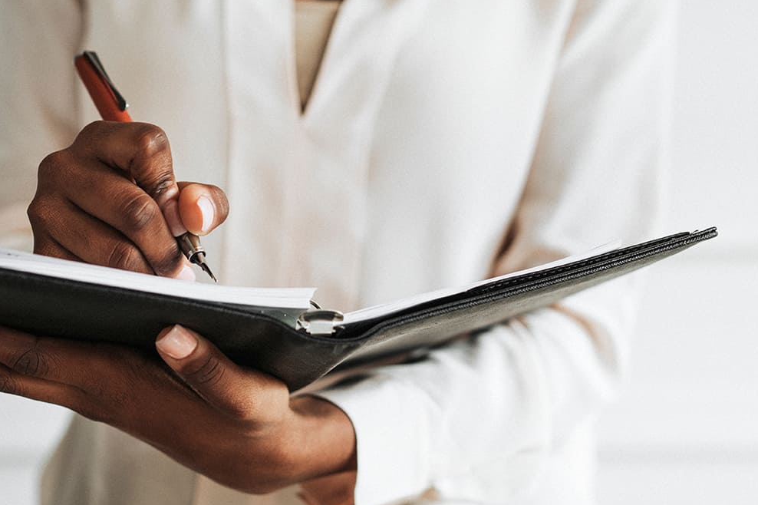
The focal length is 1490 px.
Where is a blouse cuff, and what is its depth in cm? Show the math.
Position in the image: (386, 440)
Edges: (374, 376), (399, 503)
Apparent size = √((399 - 374)² + (503 - 376)²) = 129 px
Real size ≈ 7.8 cm
Distance = focal length · real size / apparent size = 1490 · 7.8 / 129 = 90.1 cm
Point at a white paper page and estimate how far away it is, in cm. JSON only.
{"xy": [148, 281], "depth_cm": 67.0}
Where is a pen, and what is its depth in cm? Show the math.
Position in the image: (122, 115)
Edges: (82, 54), (215, 281)
Apparent size = √((215 - 82)² + (281 - 54)²) = 263 px
Real size ≈ 15.4 cm
Distance = focal length · real size / apparent size = 1490 · 15.4 / 263 = 87.2 cm
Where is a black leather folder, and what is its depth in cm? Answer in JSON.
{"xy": [215, 321], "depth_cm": 68.8}
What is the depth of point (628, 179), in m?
1.017
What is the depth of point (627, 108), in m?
1.021
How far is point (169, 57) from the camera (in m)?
1.035
